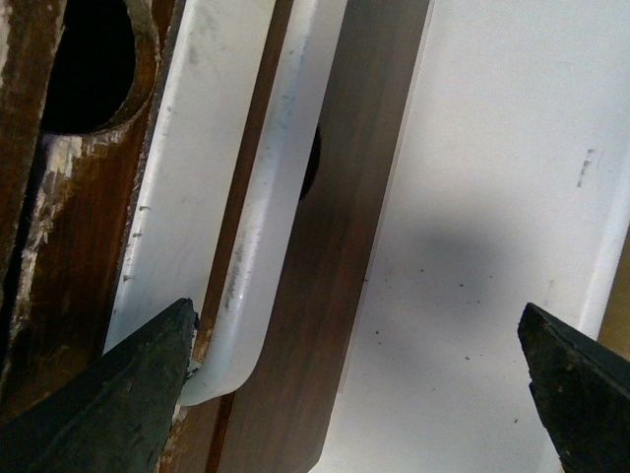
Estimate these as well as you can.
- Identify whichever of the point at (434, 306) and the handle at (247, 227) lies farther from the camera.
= point at (434, 306)
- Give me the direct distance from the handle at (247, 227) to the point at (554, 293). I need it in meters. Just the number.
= 0.181
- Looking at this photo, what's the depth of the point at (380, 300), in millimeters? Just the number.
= 246
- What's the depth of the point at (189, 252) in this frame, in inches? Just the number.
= 4.3
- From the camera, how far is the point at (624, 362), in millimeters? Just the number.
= 76
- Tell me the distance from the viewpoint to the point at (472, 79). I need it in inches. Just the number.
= 9.1
